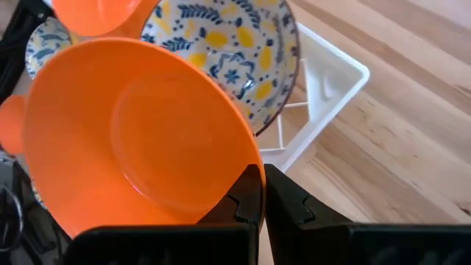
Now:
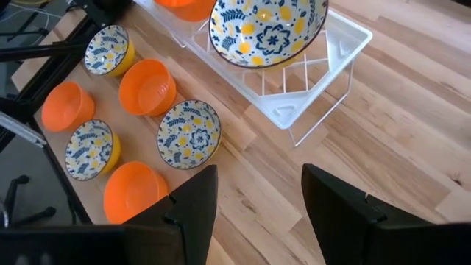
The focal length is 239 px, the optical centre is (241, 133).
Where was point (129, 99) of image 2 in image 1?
hidden
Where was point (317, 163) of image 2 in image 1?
[304, 185]
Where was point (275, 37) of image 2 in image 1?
[235, 71]
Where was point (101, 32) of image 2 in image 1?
[38, 29]
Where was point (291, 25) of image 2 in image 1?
[254, 55]
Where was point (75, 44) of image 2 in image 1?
[14, 44]
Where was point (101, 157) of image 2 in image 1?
hidden
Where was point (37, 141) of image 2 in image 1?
[4, 160]
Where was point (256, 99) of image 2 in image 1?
hidden
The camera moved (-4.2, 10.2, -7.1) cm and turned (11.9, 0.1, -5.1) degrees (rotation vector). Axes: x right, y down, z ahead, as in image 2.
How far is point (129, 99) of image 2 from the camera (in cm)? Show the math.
Match in image 1: hidden, so can't triangulate
Estimated depth ≈ 50.1 cm
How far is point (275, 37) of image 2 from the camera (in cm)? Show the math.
Match in image 1: (235, 71)
Lens distortion: small
Without the rotation = (235, 71) rotated by (-11.9, -0.1, 5.1) degrees = (238, 122)
Disparity in y = 122 - 37 = 85 px
Pixels from centre = 122 - 133 = -11 px
Depth = (focal length × move down - pixels from centre × move ahead) / disparity = (239 × 10.2 - (-11) × (-7.1)) / 85 = (2437.8 - 78.1) / 85 = 2359.7 / 85 = 27.8 cm
